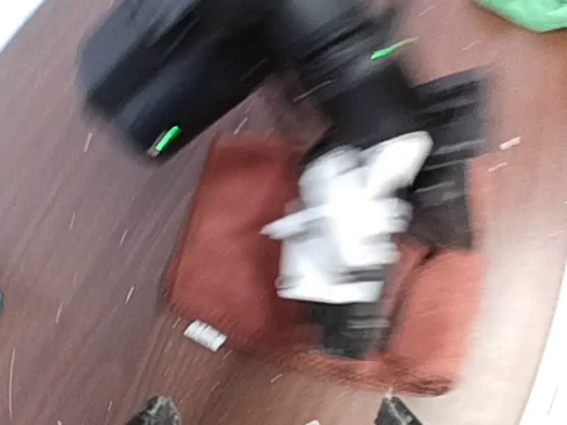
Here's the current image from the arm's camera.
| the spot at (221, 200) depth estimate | 0.293 meters |
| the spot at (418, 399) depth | 0.239 meters |
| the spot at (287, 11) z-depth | 0.160 meters |
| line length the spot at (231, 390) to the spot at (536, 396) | 0.201 meters |
